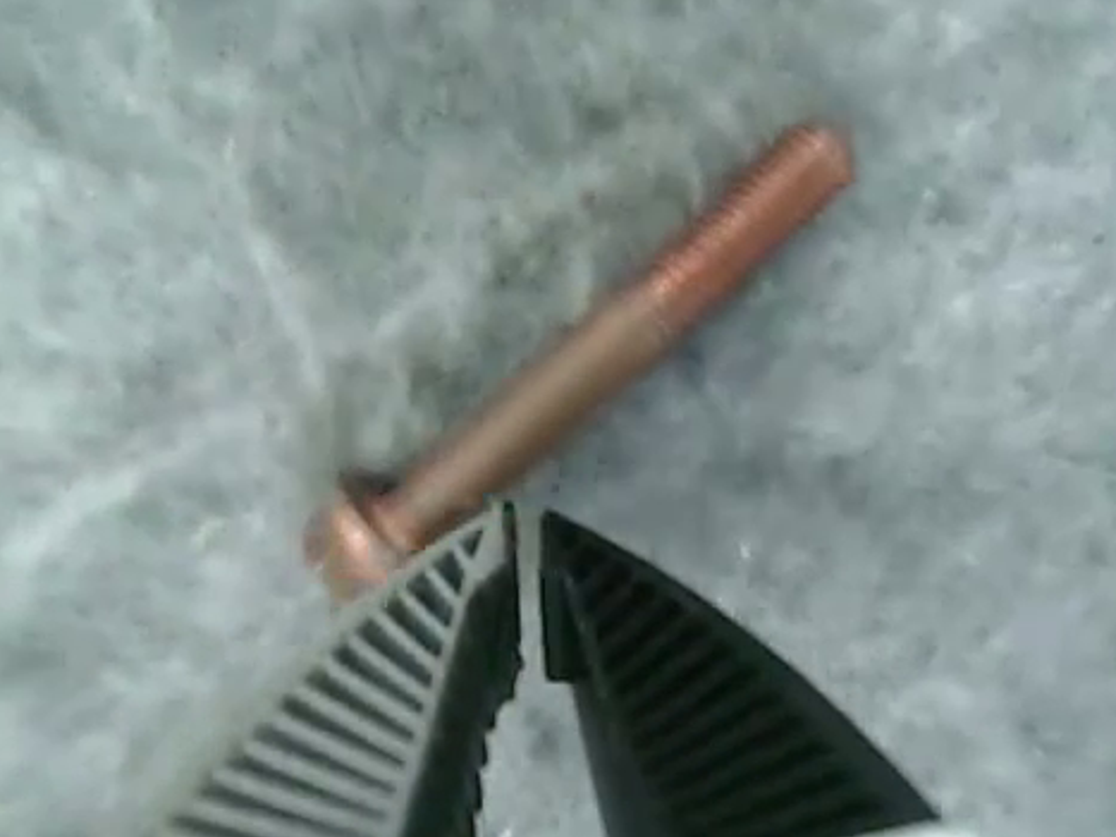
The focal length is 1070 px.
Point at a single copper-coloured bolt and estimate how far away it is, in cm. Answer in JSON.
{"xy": [589, 364], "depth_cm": 12.5}
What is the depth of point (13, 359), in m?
0.124
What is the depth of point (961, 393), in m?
0.130
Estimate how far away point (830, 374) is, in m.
0.128
